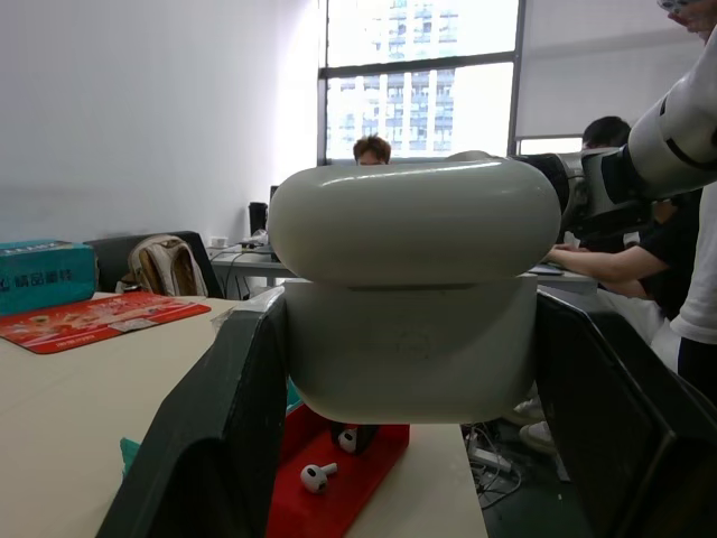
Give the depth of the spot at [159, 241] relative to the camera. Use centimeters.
111.1 centimeters
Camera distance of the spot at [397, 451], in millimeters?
352 millimeters
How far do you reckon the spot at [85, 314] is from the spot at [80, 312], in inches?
1.0 inches
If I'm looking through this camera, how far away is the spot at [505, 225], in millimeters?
75 millimeters
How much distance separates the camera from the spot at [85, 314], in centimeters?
75.8 centimeters
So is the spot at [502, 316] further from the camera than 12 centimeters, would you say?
No
